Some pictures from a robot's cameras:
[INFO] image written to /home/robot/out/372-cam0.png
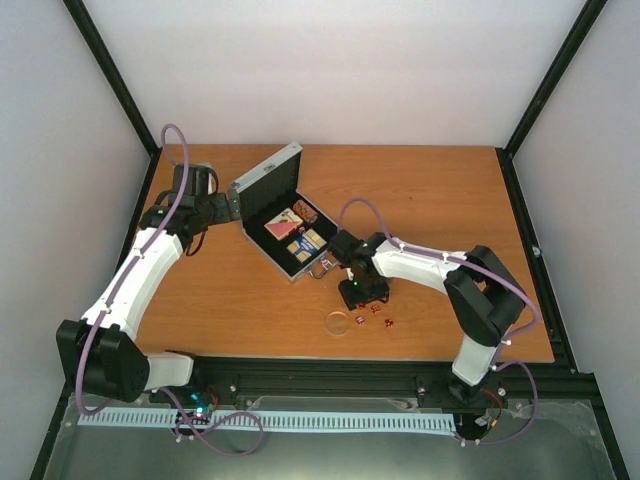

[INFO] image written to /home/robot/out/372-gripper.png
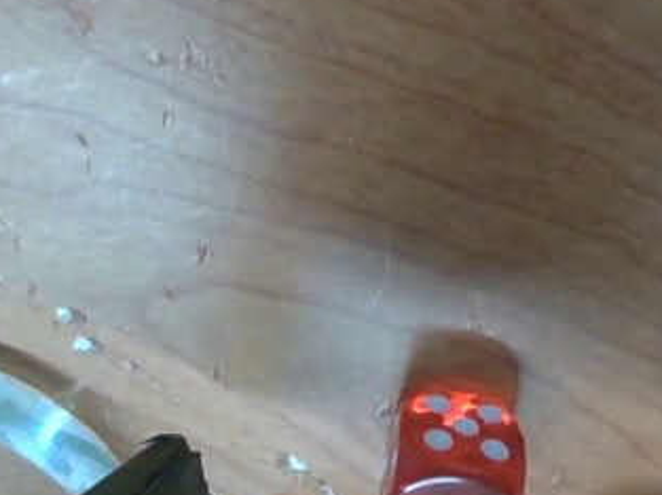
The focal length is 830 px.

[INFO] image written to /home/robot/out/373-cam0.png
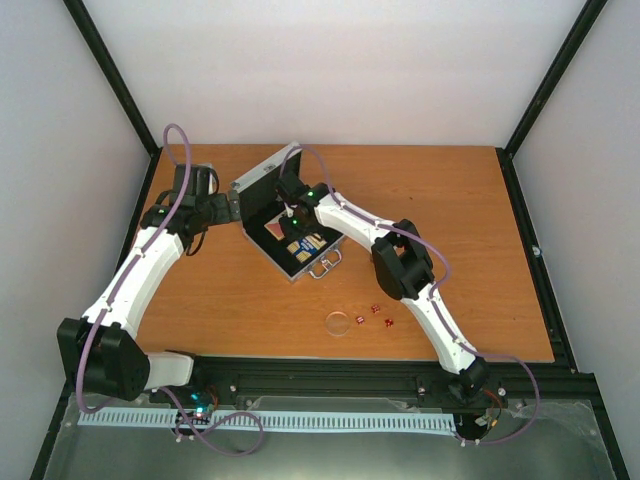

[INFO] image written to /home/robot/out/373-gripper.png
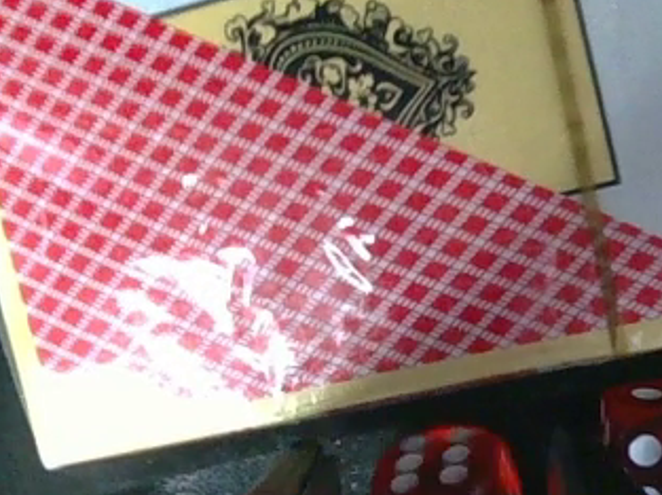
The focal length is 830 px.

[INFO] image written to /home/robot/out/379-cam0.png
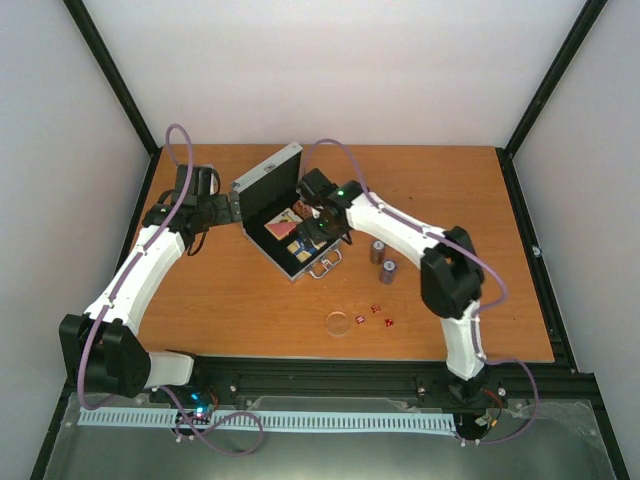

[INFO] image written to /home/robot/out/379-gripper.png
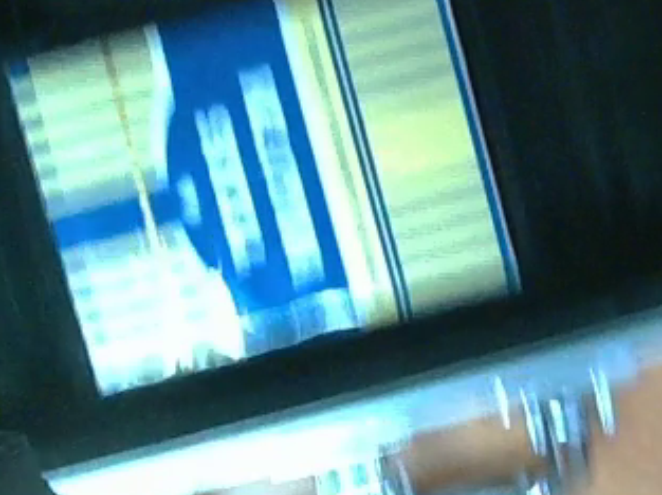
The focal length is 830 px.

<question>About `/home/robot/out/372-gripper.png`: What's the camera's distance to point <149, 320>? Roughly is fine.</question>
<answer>11 centimeters.</answer>
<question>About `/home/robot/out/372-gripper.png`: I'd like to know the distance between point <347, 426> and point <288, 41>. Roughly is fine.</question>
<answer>Straight line: 5 centimeters.</answer>
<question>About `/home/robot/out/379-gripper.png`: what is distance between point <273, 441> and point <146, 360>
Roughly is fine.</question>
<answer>It comes to 3 centimeters.</answer>
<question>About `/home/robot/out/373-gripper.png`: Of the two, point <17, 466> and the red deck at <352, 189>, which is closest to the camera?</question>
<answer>The red deck at <352, 189>, it seems.</answer>
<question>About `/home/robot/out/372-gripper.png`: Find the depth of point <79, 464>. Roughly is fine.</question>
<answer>It's 12 centimeters away.</answer>
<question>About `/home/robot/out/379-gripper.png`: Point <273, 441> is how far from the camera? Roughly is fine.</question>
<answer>17 centimeters from the camera.</answer>
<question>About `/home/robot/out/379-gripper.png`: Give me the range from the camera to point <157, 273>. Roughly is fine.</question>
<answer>It's about 17 centimeters away.</answer>
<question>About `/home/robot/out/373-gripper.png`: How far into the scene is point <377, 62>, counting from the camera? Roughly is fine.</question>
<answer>Its depth is about 8 centimeters.</answer>
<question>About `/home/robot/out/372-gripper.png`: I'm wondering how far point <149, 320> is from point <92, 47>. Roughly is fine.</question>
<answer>It comes to 4 centimeters.</answer>
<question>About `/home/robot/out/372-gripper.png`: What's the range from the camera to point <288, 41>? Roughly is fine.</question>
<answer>9 centimeters.</answer>
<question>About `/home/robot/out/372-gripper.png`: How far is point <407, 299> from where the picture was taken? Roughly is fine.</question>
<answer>Maybe 10 centimeters.</answer>
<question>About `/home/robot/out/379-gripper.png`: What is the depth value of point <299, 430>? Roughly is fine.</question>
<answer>17 centimeters, roughly.</answer>
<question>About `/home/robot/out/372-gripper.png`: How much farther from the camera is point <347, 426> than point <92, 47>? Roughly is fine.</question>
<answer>That's about 2 centimeters.</answer>
